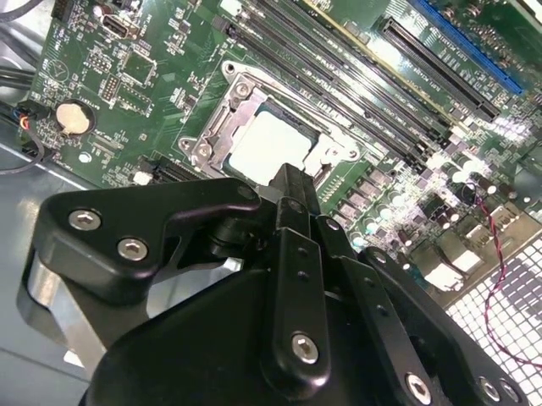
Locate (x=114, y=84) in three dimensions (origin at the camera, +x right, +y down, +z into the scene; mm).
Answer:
(-95, -72, 204)

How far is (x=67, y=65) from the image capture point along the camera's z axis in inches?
7.86

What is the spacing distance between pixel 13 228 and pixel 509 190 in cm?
31.3

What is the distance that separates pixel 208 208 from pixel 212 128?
12.6cm

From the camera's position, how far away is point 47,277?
69mm

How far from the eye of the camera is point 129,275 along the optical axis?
6.5cm

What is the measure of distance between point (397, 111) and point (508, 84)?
0.063 metres

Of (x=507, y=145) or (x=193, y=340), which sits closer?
(x=193, y=340)

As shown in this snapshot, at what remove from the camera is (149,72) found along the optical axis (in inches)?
7.91

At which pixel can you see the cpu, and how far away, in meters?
(268, 145), 0.213 meters

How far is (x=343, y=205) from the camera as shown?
0.237 m

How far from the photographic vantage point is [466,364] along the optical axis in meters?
0.082

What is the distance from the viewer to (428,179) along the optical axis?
23.2cm

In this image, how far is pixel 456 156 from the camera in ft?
0.735

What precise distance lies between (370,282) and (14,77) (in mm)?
247

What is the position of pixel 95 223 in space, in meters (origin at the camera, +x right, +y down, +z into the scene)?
(-0.037, 0.005, 0.071)

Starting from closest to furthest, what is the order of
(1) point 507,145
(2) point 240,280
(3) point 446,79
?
1. (2) point 240,280
2. (3) point 446,79
3. (1) point 507,145

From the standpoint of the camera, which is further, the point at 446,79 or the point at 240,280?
the point at 446,79
